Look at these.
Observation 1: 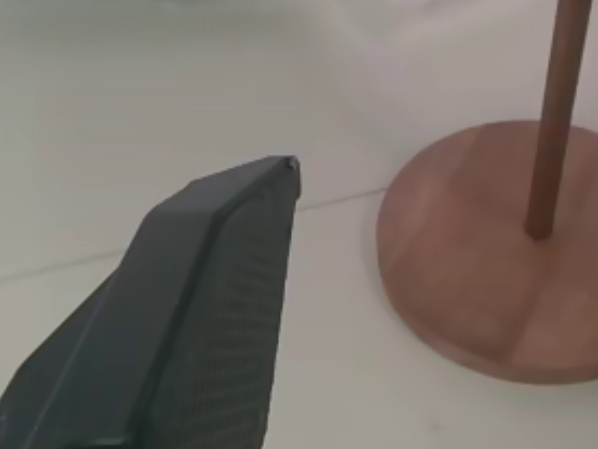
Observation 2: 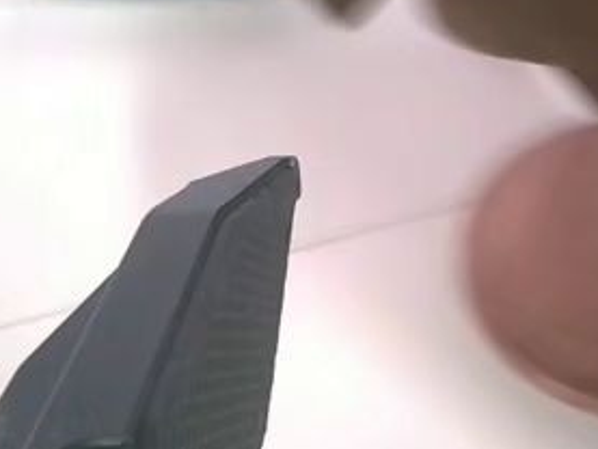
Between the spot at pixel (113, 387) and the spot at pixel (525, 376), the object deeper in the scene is the spot at pixel (525, 376).
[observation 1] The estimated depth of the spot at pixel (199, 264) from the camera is 7.3cm.
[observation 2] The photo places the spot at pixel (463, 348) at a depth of 31.0cm.
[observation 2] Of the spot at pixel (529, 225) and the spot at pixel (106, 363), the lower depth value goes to the spot at pixel (106, 363).
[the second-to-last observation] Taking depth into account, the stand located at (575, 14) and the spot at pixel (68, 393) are 24.5cm apart.
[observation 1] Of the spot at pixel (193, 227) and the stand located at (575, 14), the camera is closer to the spot at pixel (193, 227).
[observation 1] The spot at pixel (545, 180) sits 33.2cm from the camera.
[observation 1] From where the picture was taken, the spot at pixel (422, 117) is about 42.2cm away.
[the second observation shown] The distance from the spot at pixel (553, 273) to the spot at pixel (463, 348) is 4.4cm.
